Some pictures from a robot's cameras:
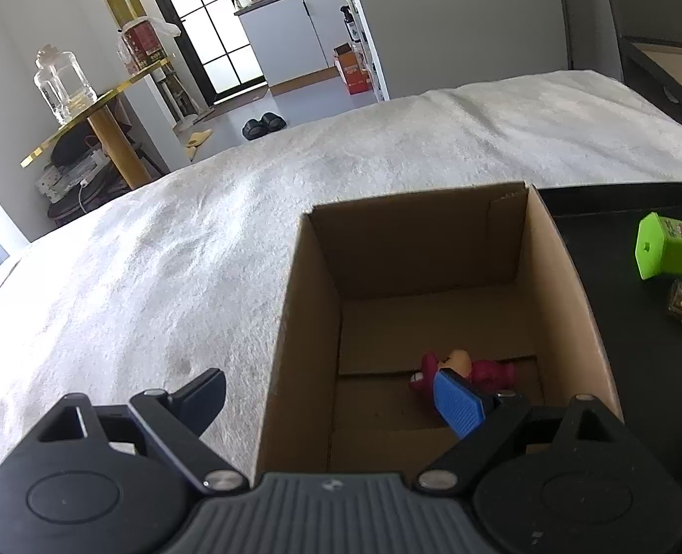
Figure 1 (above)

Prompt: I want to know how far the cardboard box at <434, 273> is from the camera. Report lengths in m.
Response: 0.25 m.

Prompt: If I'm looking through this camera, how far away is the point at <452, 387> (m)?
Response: 0.12 m.

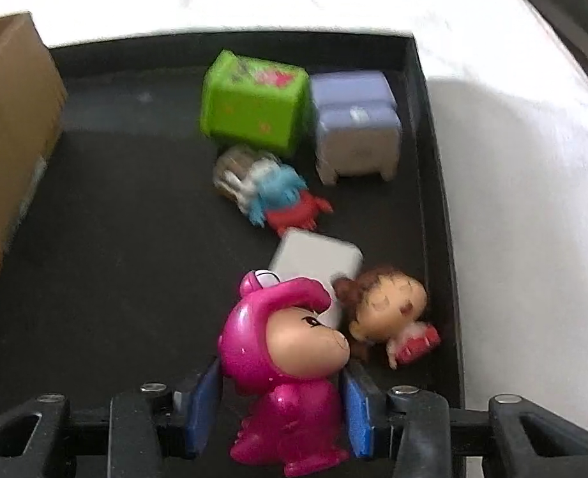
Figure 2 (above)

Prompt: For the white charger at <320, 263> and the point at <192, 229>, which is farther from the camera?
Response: The point at <192, 229>.

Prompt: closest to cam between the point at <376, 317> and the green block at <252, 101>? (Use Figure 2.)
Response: The point at <376, 317>.

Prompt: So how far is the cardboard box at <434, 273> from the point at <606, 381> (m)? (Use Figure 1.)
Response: 0.15 m.

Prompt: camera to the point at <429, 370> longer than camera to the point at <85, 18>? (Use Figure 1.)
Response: No.

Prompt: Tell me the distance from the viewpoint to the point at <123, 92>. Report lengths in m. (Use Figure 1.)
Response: 1.23 m.

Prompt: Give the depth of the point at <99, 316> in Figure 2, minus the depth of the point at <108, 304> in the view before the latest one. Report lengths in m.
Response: -0.22 m.

